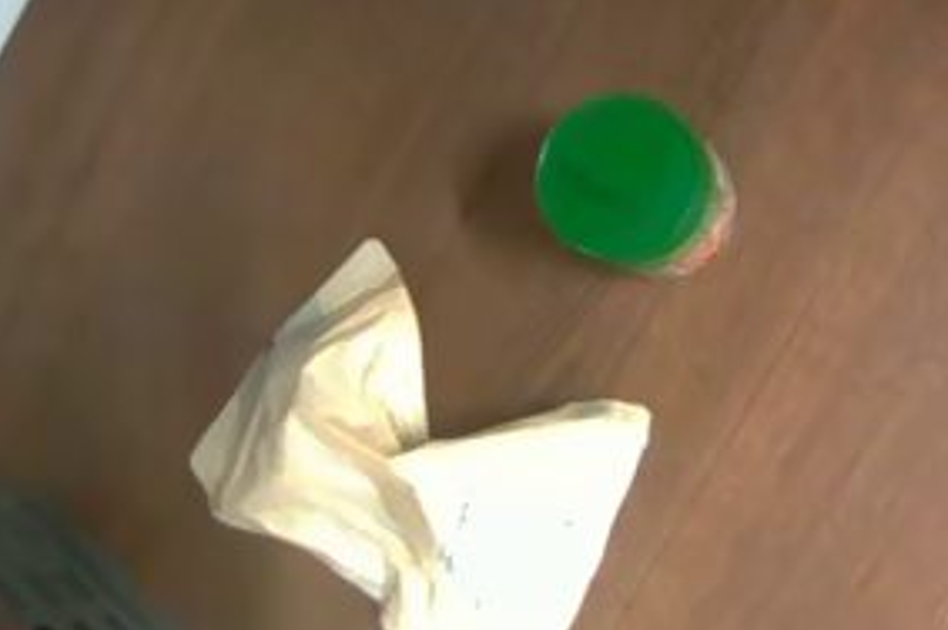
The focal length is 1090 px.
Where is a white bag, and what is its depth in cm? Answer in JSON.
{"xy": [457, 524], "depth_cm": 45.5}
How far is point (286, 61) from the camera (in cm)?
59.2
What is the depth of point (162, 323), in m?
0.589
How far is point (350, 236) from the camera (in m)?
0.557
